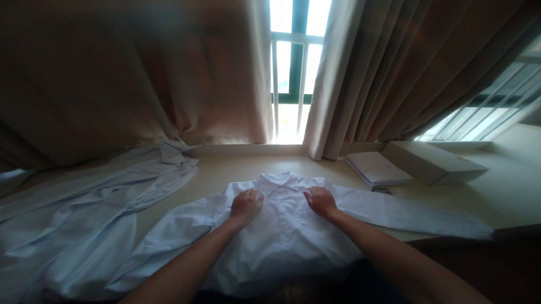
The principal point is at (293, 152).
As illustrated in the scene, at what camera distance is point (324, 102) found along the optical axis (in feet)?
1.92

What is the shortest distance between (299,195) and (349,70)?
648 millimetres

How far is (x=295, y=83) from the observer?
0.67 meters

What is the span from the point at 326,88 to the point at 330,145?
348 mm

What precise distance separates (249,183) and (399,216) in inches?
23.14

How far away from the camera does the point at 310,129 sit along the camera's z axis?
2.290 ft

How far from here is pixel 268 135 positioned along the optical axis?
0.81m

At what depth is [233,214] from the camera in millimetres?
393

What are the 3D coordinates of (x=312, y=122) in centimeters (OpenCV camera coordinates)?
(9.6, -20.3, 67.3)

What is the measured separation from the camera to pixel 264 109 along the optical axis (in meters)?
0.65

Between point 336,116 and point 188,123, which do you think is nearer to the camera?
point 336,116

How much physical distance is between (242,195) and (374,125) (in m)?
0.84

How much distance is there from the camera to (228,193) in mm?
517

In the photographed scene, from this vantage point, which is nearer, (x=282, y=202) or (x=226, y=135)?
(x=282, y=202)

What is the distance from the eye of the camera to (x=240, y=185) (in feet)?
1.87

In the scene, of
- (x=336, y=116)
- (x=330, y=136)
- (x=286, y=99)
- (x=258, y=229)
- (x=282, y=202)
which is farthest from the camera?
(x=286, y=99)

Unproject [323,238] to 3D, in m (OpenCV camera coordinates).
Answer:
(0.087, 0.326, 0.386)

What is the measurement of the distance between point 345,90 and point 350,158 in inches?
18.09

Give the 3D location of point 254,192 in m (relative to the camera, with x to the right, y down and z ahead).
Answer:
(-0.133, 0.182, 0.464)

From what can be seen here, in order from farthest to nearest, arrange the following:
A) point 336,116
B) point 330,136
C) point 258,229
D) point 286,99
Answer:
point 286,99
point 330,136
point 336,116
point 258,229

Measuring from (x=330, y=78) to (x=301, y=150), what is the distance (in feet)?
1.53

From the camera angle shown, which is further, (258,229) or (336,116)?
(336,116)

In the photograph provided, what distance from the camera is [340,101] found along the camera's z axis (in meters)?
0.56
